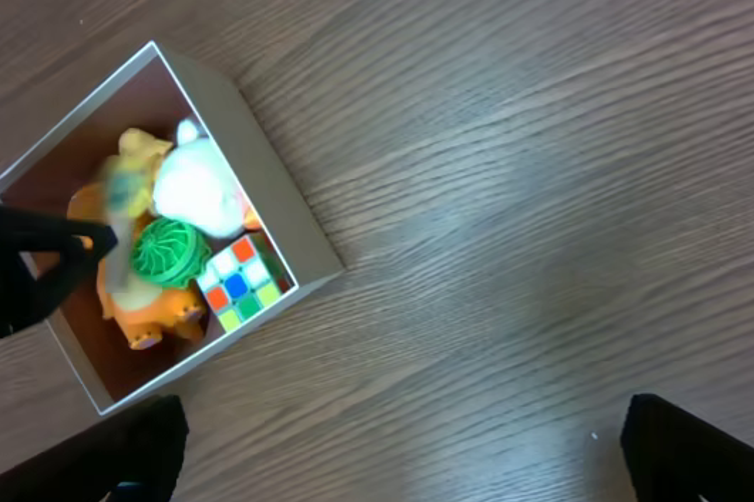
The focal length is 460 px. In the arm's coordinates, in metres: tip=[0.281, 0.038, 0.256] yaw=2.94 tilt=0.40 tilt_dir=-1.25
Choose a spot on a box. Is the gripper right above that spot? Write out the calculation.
Box: pixel (162, 88)
Spot straight below the gripper: (469, 267)
Offset right in the image ≈ -0.226 m
Offset up in the image ≈ 0.133 m
Image right, in the arm's axes = (cos(yaw), sin(yaw)) = (cos(2.94), sin(2.94)) = (-0.980, 0.200)
Image up, in the arm's axes = (-sin(yaw), cos(yaw)) = (-0.200, -0.980)
Move = offset right · image right + offset up · image up = -0.226 · (-0.980, 0.200) + 0.133 · (-0.200, -0.980) = (0.195, -0.176) m
Goal = tip + move = (0.281, 0.038) + (0.195, -0.176) = (0.476, -0.138) m
Distance to move = √(0.195² + (-0.176)²) = 0.263 m
Lined up (within 0.02 m)? 0.263 ≥ 0.02, so no
